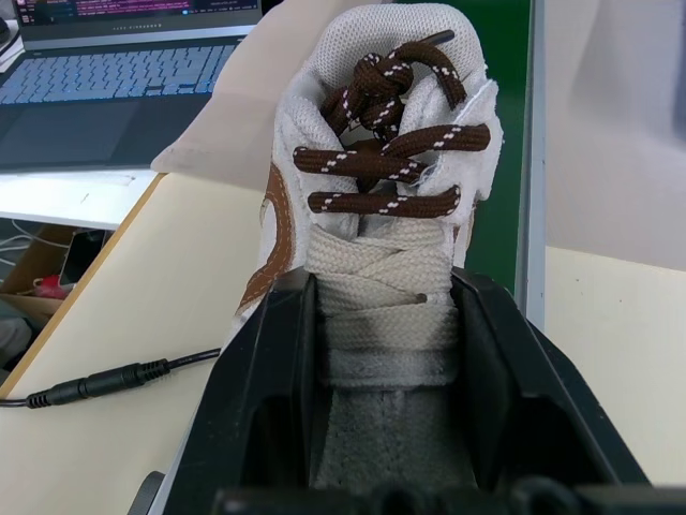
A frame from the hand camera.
**Question:** From where the camera is, is point x=178, y=313 the more distant one compared to point x=337, y=346? Reply YES or NO.
**Answer:** YES

**Question:** whats closer to the camera the light grey-white shoe at x=375, y=161 or point x=168, y=334
**Answer:** the light grey-white shoe at x=375, y=161

**Question:** Checking: how far is point x=360, y=55 from my camera right now in centimeters?
**Answer:** 10.8 cm

**Question:** Of point x=388, y=373 and point x=143, y=87, which is a longer way from the camera?
**Answer:** point x=143, y=87

**Question:** What's the distance to point x=292, y=244 from the camera position in centimeters?
**Answer:** 10.5 cm

